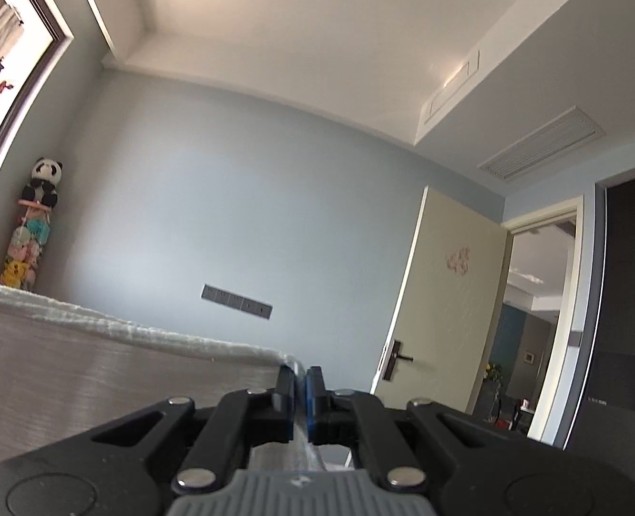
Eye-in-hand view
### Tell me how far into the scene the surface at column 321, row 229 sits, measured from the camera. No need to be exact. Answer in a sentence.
It's roughly 225 centimetres from the lens.

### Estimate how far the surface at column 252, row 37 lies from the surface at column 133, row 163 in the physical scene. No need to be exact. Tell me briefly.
Best guess: 117 centimetres.

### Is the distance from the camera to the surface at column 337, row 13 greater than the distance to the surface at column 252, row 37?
nope

